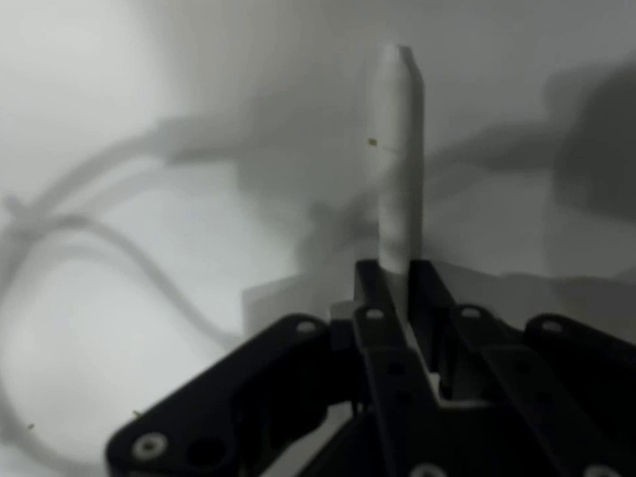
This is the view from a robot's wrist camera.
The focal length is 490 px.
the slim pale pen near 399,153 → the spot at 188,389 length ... 9 centimetres
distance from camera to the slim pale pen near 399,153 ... 15 centimetres
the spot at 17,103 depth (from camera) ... 15 centimetres
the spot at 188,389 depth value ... 10 centimetres
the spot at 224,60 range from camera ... 14 centimetres
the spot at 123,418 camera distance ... 20 centimetres
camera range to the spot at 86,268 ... 17 centimetres
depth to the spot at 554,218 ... 16 centimetres
